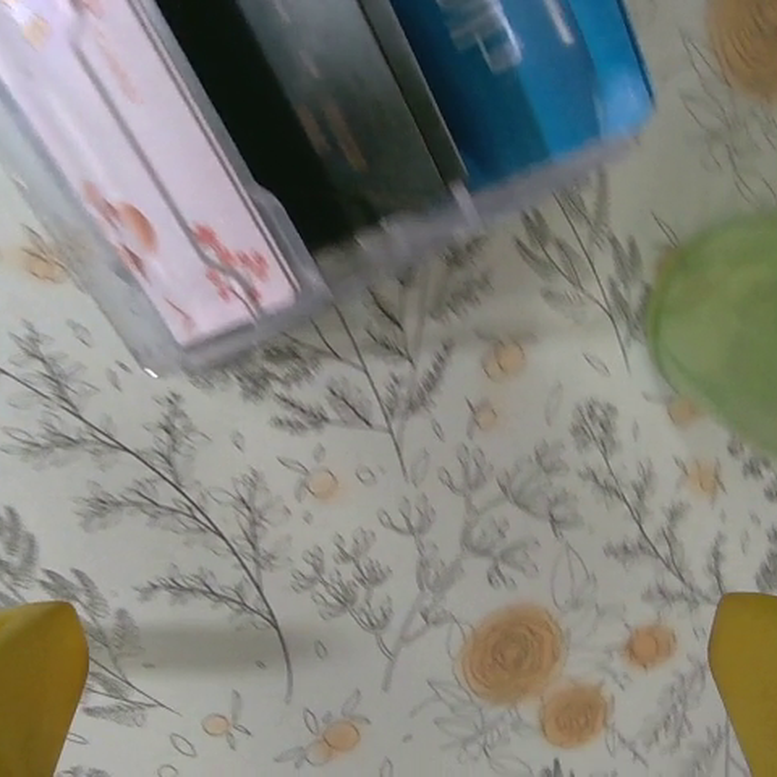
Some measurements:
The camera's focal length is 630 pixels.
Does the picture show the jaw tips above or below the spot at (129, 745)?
Above.
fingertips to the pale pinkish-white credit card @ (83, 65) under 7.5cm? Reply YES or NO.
NO.
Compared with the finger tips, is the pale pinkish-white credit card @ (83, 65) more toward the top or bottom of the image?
Top.
